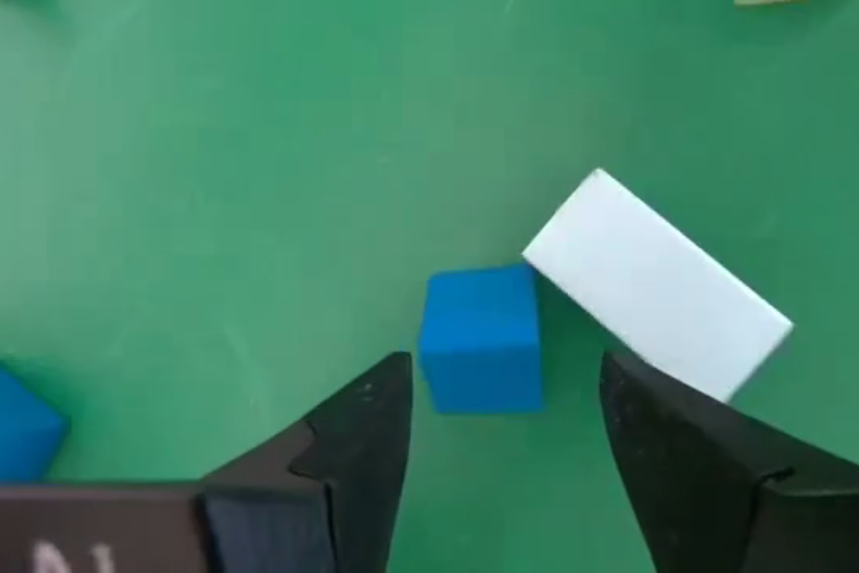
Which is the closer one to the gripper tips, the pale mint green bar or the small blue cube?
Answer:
the small blue cube
